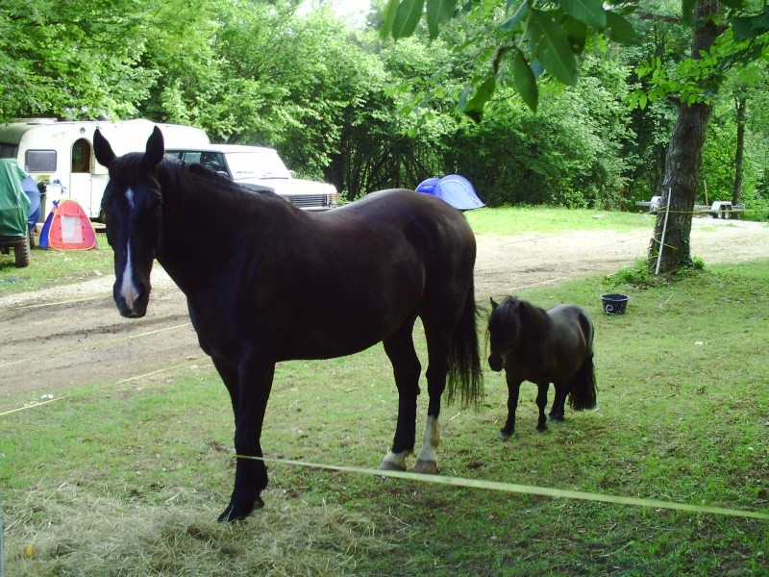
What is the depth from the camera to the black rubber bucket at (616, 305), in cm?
967.2
